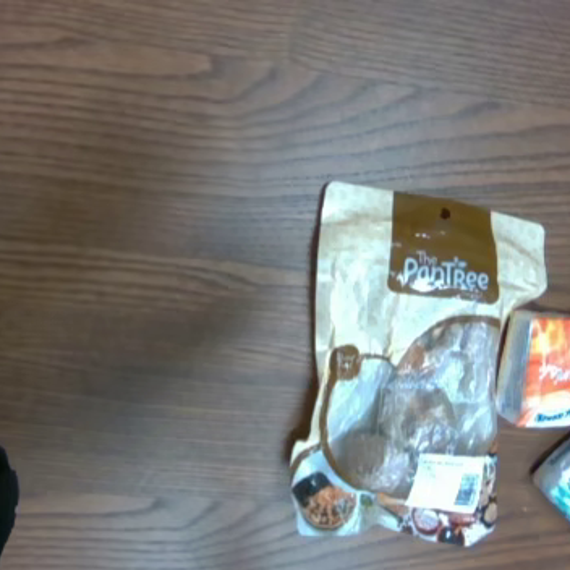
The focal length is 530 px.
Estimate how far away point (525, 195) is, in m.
0.350
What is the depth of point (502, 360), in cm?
34.6
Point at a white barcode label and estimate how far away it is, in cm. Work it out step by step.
Location: (447, 480)
Endpoints: (442, 509), (449, 456)
Size in pixels = sqrt((449 - 442)^2 + (509 - 456)^2) = 53 px
Real size: about 3.5 cm
Distance = focal length * real size / size in pixels = 530 * 3.5 / 53 = 35.0 cm
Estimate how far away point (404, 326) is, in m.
0.328
